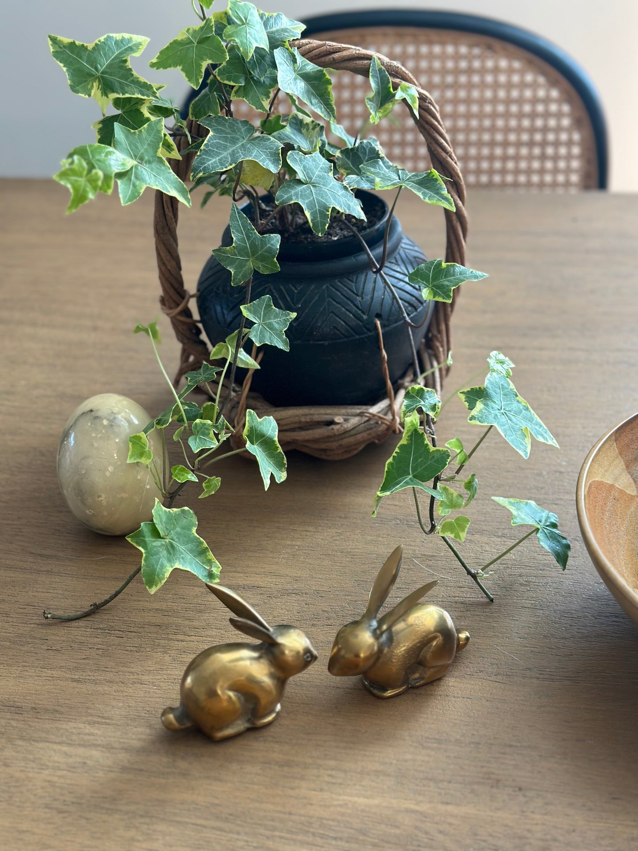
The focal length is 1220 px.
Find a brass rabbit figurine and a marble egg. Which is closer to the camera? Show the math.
Brass rabbit figurine: at (240, 676), depth ≈ 61.8 cm
Marble egg: at (107, 465), depth ≈ 72.3 cm
Depths: 61.8 < 72.3
Closer: brass rabbit figurine
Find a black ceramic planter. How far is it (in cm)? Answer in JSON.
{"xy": [326, 316], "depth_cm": 74.4}
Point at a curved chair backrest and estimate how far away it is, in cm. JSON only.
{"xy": [481, 96], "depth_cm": 140.0}
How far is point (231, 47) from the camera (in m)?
0.678
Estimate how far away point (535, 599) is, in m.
0.701
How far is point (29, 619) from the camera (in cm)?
69.9
